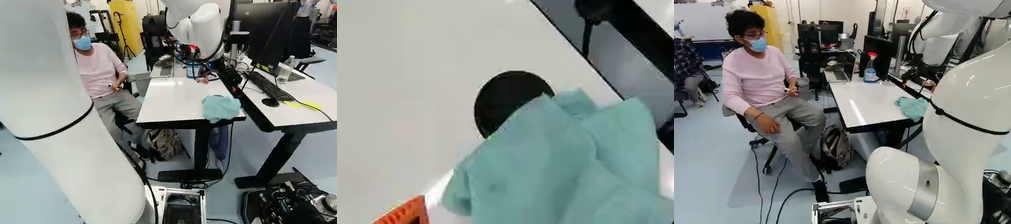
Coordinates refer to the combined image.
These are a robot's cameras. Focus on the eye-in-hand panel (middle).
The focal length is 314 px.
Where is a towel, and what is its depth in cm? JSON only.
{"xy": [560, 214], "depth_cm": 27.6}
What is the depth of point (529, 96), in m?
0.335
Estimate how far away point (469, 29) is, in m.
0.350
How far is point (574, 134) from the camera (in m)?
0.295
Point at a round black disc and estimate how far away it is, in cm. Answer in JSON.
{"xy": [512, 99], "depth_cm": 33.4}
